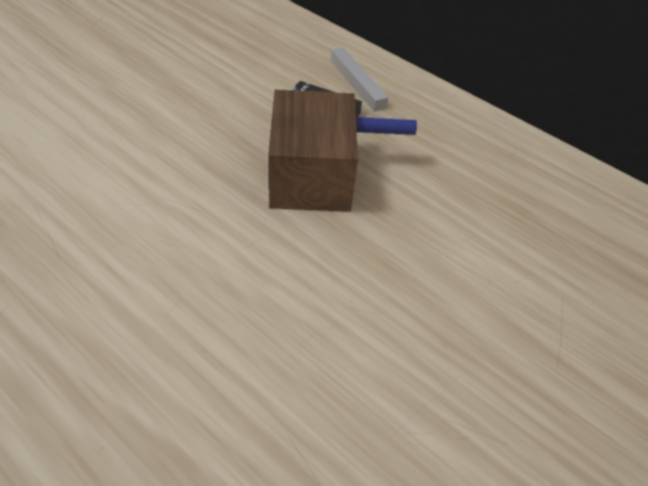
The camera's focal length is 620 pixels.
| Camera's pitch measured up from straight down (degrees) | 41° |
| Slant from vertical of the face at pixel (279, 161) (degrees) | 1° |
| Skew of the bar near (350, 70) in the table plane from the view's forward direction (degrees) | 30° |
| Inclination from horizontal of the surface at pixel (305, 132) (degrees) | 0° |
